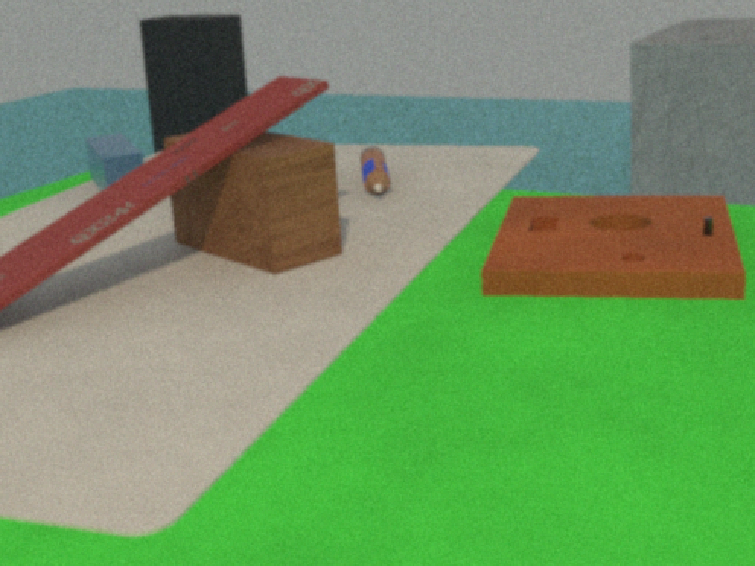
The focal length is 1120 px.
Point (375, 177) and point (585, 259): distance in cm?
22.5
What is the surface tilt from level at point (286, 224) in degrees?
90
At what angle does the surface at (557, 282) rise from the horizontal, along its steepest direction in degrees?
90
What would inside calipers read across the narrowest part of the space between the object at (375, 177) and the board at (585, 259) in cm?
9.6
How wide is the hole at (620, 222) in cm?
3.4
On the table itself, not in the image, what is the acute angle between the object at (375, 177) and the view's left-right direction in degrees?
87
